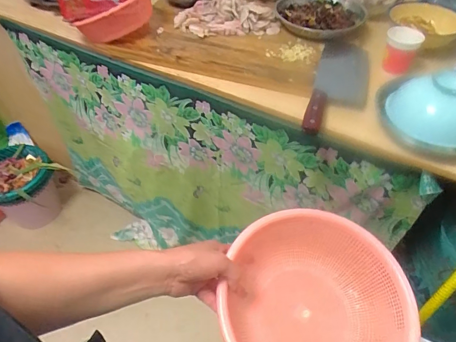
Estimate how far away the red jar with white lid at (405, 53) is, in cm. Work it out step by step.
Endpoints: (399, 25), (399, 75)
Physical size ~ 10.7 cm
Apparent size = 75 - 25 = 50 px
Focal length ~ 360 px
Distance from the camera = focal length * physical size / apparent size = 360 * 10.7 / 50 = 77.0 cm
